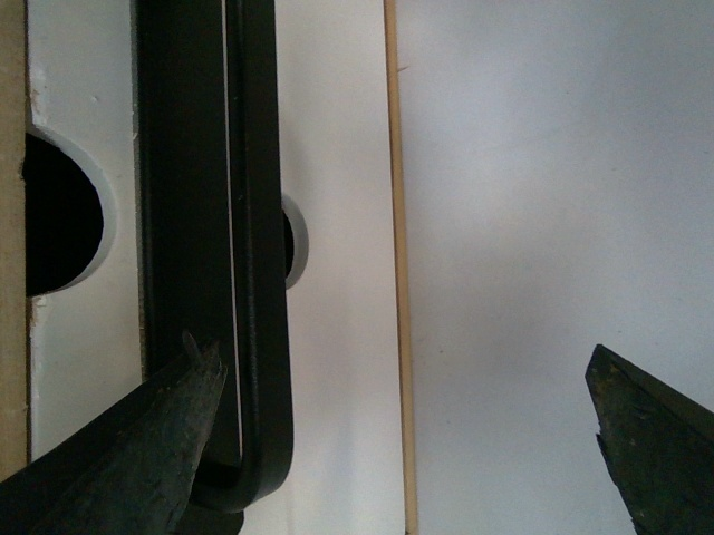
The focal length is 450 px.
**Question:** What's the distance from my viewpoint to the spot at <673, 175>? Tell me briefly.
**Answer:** Seen from the camera, the spot at <673, 175> lies at a depth of 19.7 centimetres.

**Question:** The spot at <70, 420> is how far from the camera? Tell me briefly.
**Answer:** From where the picture was taken, the spot at <70, 420> is about 10.4 centimetres away.

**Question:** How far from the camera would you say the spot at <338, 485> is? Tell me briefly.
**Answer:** The range from the camera to the spot at <338, 485> is 20.0 centimetres.

